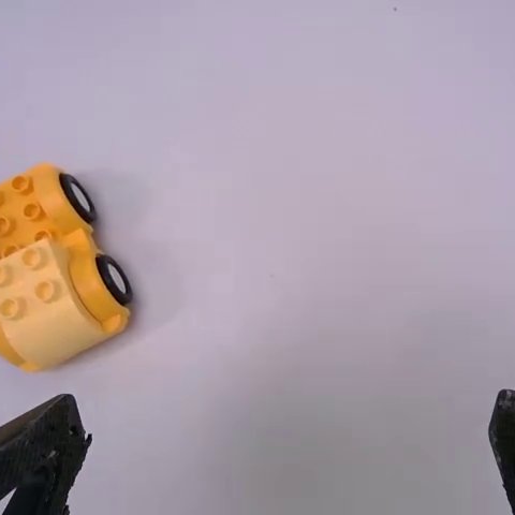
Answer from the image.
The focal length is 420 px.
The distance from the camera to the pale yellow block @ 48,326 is 18 cm.
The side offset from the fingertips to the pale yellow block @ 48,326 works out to 10 cm to the left.
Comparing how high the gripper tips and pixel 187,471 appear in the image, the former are higher.
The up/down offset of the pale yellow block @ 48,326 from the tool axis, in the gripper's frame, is 3 cm down.
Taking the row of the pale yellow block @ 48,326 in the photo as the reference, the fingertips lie below it.
